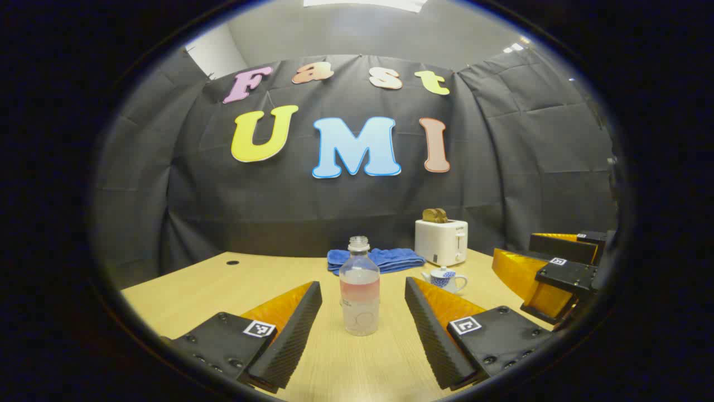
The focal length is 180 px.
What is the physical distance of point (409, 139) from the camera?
0.726 meters

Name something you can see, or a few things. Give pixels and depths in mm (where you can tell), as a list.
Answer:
- toaster [441, 241]: 527 mm
- teapot [444, 278]: 323 mm
- water bottle [360, 287]
- soft blue cloth [379, 259]: 579 mm
- matt wood-grain counter [184, 296]

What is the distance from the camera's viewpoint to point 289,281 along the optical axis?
1.536ft

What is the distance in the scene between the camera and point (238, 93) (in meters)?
0.671

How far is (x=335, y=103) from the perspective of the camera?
71.5 cm

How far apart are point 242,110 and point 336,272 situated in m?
0.997

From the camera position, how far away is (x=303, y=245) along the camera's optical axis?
2.293 ft

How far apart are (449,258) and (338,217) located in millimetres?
447

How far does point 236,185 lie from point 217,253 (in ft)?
1.368

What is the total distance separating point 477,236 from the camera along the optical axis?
71.2 cm

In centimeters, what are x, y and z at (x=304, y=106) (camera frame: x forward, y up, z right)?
(70.5, 54.3, -25.3)

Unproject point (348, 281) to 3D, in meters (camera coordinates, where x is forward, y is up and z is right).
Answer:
(0.222, -0.116, -0.012)

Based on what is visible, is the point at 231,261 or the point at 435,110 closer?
the point at 231,261

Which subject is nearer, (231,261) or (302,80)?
(231,261)

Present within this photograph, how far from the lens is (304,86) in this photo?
2.328 feet

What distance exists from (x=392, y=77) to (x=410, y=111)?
0.986ft

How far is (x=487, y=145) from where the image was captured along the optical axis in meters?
0.726
